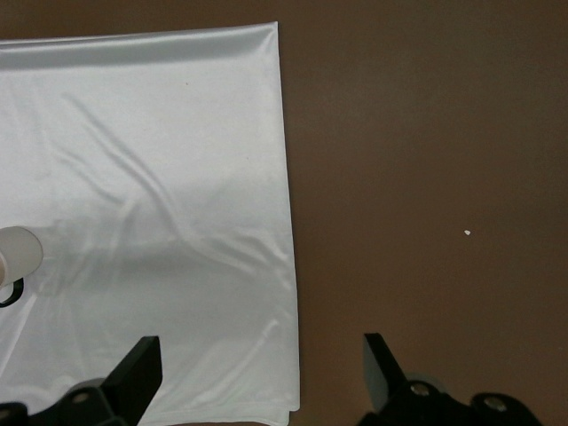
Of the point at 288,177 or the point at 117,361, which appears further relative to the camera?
the point at 117,361

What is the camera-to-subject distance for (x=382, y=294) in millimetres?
610

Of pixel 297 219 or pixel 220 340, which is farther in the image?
pixel 220 340

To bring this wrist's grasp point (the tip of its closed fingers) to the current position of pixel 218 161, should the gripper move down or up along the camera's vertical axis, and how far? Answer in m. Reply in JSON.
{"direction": "up", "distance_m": 0.147}

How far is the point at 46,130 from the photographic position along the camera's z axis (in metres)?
0.553

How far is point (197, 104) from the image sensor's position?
546 millimetres

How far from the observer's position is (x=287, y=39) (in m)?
0.530

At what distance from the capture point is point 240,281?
60.3 cm

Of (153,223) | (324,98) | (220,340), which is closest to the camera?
(324,98)

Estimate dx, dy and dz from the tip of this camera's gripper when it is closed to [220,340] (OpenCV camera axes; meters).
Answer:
(-0.109, 0.171, 0.462)

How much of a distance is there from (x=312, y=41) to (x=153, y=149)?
30.7 cm

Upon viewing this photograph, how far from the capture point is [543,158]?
1.848 ft

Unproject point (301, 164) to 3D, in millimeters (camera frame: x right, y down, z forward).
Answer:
(25, -82, 567)

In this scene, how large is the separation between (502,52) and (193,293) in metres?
0.642

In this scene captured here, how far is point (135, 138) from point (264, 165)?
213 millimetres

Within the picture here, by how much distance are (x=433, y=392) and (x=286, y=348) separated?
1.847ft

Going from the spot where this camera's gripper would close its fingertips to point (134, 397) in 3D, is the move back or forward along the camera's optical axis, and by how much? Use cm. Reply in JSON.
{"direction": "back", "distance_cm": 4.1}

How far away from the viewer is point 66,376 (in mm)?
638

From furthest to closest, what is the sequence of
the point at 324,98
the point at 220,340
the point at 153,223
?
the point at 220,340, the point at 153,223, the point at 324,98

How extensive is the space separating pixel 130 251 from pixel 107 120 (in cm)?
22.1

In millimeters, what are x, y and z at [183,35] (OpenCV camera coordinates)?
(-158, -276, 525)

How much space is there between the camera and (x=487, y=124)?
55.3 cm

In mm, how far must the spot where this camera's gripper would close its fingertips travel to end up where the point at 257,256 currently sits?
432

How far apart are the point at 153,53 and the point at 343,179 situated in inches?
14.19

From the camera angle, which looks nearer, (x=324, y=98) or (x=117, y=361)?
(x=324, y=98)

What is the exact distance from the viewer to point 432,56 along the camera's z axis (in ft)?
1.751

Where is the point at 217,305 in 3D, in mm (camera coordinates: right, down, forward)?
(-122, 163, 612)
